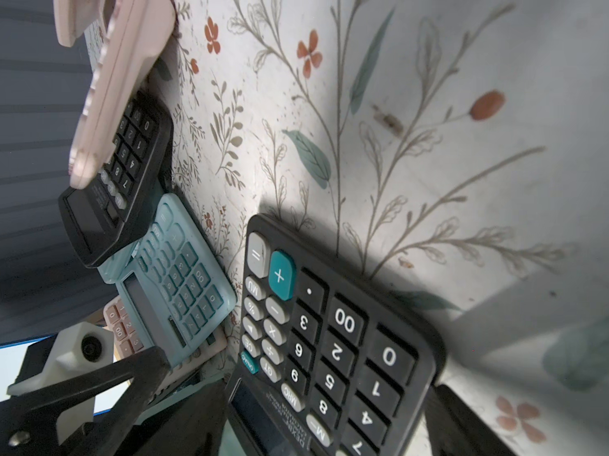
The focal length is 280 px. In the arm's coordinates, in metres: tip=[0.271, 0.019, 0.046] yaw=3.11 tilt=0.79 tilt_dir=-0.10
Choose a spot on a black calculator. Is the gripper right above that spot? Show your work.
Black calculator: at (330, 353)
Spot straight below the gripper: (373, 357)
Offset right in the picture ≈ -0.021 m
Offset up in the picture ≈ -0.011 m
Picture right, in the arm's axes = (cos(yaw), sin(yaw)) = (cos(3.11), sin(3.11)) = (-1.000, 0.032)
Picture up, in the arm's axes = (-sin(yaw), cos(yaw)) = (-0.032, -1.000)
Move = offset right * picture right + offset up * picture up = -0.021 * (-1.000, 0.032) + (-0.011) * (-0.032, -1.000) = (0.021, 0.010) m
New position = tip + move = (0.271, 0.019) + (0.021, 0.010) = (0.292, 0.029) m
Distance to move = sqrt(0.021^2 + 0.010^2) = 0.023 m
Lined up (within 0.02 m)? 0.023 >= 0.02, so no
